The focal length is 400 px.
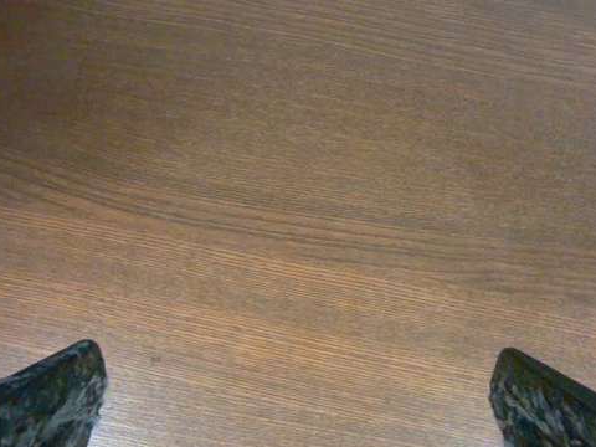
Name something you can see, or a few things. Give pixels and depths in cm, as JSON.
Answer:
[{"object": "table", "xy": [306, 186], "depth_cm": 30.3}]

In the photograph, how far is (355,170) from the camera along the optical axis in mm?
304

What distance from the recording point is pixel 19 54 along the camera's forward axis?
339mm

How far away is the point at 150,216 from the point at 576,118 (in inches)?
13.22

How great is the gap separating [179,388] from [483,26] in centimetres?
36.5

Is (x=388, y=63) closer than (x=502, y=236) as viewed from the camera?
No

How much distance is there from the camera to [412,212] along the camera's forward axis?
0.29m

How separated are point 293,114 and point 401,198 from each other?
106 millimetres

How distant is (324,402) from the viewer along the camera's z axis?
0.883ft

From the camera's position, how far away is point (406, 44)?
327 mm

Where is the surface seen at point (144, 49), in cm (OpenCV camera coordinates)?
(-12.7, -14.5, 33.5)

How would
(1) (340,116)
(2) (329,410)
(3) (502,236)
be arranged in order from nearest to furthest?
1. (2) (329,410)
2. (3) (502,236)
3. (1) (340,116)

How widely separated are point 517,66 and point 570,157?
8.4cm

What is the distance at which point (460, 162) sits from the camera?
0.993 feet

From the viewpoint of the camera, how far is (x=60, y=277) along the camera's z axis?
295 mm

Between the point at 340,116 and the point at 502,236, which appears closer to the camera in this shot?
the point at 502,236

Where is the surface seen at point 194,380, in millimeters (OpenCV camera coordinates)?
(-71, 107, 276)

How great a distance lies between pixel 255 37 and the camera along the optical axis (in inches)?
13.13
